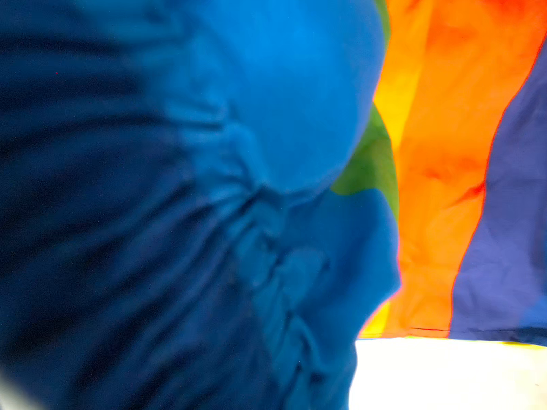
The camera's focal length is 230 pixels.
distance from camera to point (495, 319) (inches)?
about 8.0 in
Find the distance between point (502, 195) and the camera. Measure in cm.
about 18.1 cm
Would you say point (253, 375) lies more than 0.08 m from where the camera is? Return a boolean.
true
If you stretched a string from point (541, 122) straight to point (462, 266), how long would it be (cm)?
about 11.2 cm
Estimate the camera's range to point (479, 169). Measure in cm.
about 17.8 cm
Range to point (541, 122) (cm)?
about 16.5 cm
